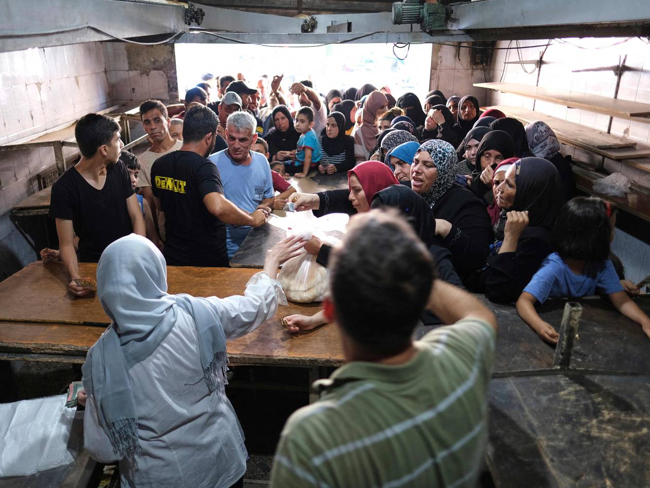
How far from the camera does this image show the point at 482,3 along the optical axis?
3.69 meters

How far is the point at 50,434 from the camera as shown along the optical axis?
1.96 metres

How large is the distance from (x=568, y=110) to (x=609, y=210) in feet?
14.7

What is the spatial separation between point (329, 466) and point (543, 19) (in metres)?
3.00

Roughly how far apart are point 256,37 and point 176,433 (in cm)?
489

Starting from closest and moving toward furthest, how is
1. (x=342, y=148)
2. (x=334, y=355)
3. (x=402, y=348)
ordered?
(x=402, y=348) < (x=334, y=355) < (x=342, y=148)

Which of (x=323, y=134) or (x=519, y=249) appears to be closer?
(x=519, y=249)

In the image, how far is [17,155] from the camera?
4873 mm

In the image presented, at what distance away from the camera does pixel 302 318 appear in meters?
2.26

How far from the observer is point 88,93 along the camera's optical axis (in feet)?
23.7

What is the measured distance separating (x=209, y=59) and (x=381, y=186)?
28.2 ft

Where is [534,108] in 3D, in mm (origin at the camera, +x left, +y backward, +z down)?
(-3435, -7664, -2224)

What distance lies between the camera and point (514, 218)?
95.4 inches

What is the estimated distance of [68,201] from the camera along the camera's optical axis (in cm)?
269

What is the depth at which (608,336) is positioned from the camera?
207 centimetres

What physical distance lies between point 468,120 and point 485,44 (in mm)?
3834

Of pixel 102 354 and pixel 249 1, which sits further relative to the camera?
pixel 249 1

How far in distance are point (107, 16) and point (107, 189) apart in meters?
1.21

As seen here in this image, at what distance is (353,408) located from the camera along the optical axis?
84 centimetres

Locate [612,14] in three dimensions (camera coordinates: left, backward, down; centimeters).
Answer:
(-142, -232, -114)

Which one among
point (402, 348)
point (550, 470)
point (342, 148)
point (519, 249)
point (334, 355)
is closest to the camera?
point (402, 348)

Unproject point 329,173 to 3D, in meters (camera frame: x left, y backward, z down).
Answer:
(-0.05, -5.69, -0.88)

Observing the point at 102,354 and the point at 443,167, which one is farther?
the point at 443,167
